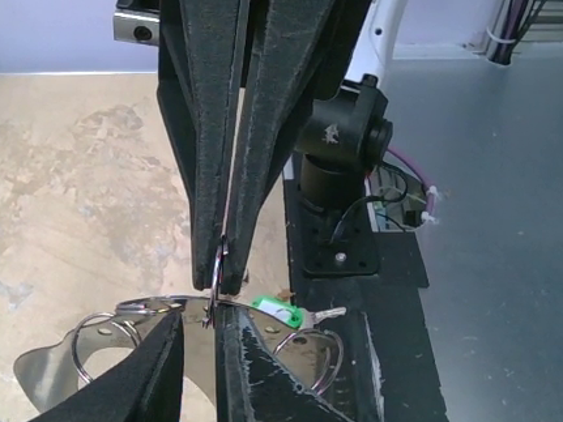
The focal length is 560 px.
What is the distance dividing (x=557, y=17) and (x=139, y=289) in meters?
0.732

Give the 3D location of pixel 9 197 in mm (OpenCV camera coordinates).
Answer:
(-289, -14, 574)

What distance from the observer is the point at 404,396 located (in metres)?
0.444

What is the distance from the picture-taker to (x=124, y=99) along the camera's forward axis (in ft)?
2.289

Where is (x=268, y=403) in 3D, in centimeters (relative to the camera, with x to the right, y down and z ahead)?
(-0.2, 2.9, 8.5)

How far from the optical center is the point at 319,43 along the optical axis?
14.7cm

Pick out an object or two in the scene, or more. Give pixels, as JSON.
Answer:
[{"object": "wire", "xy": [220, 272]}]

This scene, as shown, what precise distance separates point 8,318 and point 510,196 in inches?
19.91

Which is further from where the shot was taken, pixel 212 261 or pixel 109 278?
pixel 109 278

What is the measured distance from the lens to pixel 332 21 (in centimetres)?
15.2

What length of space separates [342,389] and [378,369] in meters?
0.035

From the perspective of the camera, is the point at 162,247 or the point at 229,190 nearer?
the point at 229,190

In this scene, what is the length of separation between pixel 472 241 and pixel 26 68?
0.640m

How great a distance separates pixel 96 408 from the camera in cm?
7.9

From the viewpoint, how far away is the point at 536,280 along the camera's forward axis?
0.530 m

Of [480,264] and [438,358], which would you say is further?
[480,264]

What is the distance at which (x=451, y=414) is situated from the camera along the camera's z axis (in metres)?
0.436

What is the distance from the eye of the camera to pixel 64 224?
0.553m
